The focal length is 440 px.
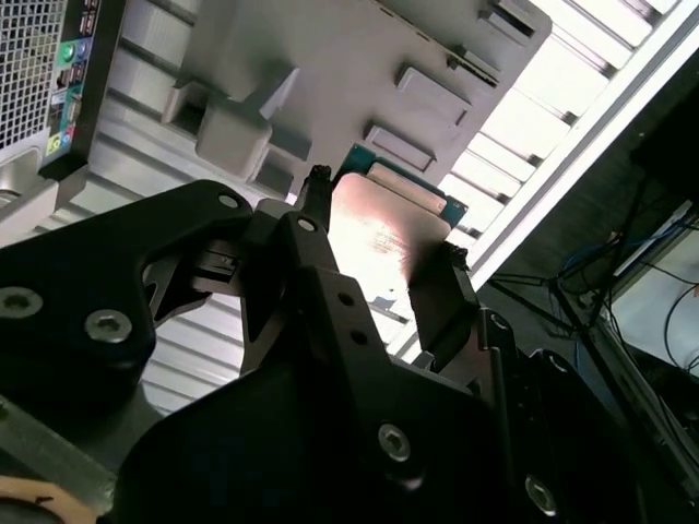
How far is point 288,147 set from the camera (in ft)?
1.04

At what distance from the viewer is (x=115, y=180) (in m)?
0.38

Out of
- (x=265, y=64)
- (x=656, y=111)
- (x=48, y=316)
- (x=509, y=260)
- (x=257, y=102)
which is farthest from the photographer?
(x=509, y=260)

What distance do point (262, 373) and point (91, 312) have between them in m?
0.03

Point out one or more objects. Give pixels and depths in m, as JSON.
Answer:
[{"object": "grey plastic fixture", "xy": [327, 66], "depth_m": 0.314}, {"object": "cpu", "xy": [382, 224], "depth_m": 0.144}]

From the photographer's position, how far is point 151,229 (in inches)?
3.37

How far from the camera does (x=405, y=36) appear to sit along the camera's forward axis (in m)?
0.30

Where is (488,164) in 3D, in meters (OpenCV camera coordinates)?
(0.117, -0.079, 0.358)

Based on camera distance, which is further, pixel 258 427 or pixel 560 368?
pixel 560 368

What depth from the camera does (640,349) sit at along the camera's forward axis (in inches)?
55.65

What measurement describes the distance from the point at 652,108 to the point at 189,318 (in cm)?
127.6

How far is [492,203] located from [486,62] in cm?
11.8

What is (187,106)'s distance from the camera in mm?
318

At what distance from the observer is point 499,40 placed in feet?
0.98

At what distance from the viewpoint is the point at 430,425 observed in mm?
75

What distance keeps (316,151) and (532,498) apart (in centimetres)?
31.5

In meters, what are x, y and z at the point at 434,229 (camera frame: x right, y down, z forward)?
(0.029, -0.010, 0.146)

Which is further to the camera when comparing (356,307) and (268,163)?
(268,163)
